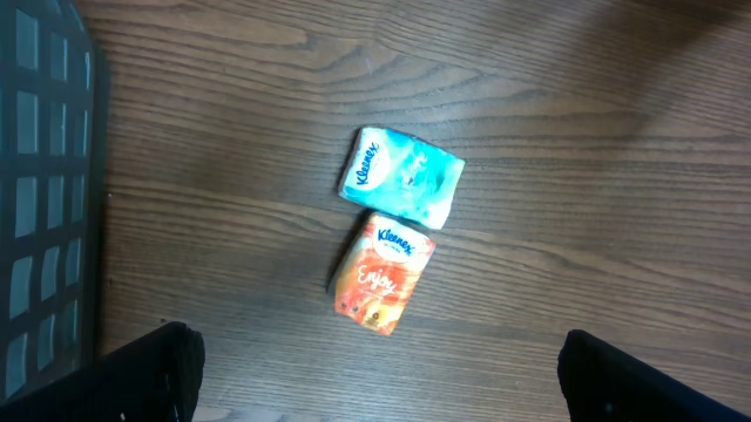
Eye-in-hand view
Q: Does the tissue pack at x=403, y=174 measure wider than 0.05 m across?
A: yes
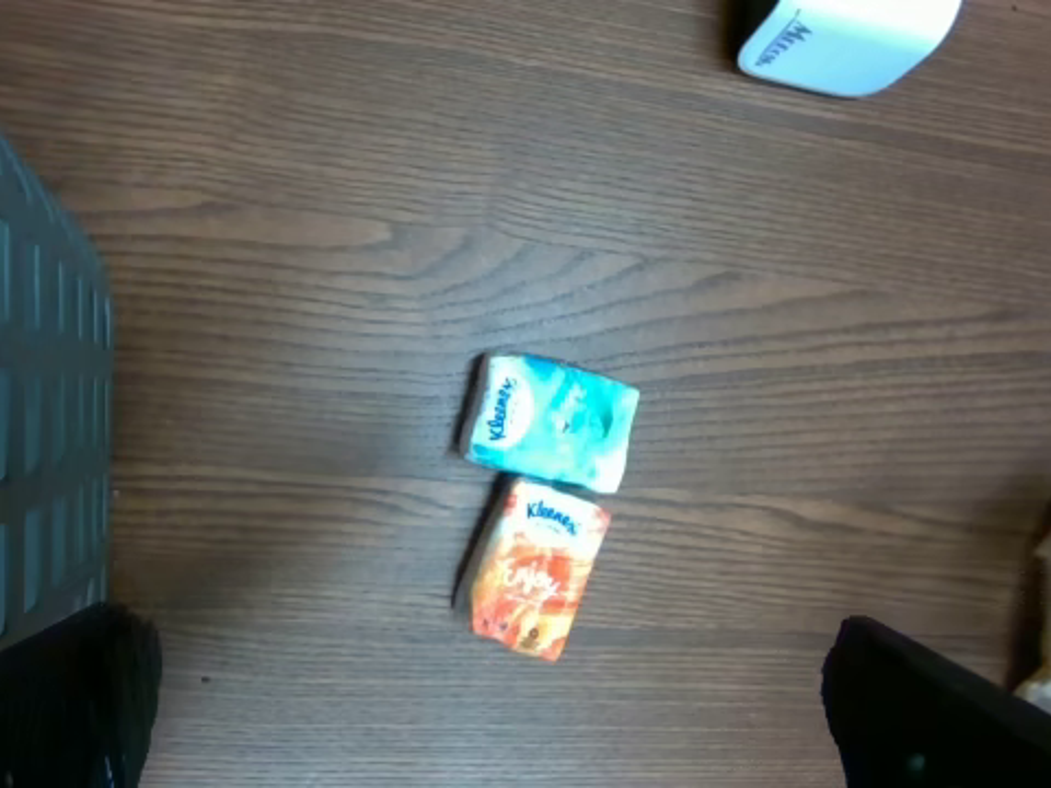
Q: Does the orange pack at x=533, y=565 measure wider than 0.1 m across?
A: no
